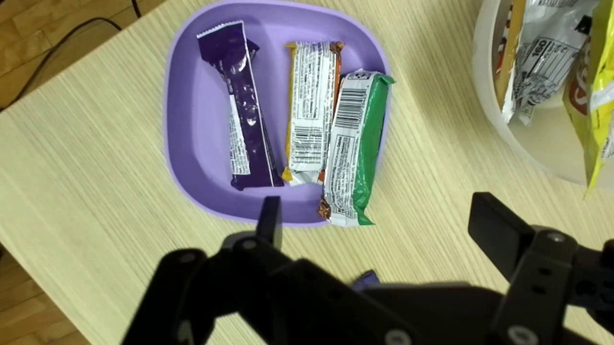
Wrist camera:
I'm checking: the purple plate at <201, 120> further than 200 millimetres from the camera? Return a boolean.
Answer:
True
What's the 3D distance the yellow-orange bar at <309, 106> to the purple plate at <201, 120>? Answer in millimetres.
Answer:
My estimate is 104 millimetres.
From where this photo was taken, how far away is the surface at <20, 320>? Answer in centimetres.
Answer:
Roughly 120.9 centimetres from the viewpoint.
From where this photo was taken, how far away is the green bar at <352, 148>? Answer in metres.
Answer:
Looks like 0.275 metres.
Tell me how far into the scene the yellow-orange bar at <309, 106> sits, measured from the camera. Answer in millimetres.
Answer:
Depth: 286 millimetres.
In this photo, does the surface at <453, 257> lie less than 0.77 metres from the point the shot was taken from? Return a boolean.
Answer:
True
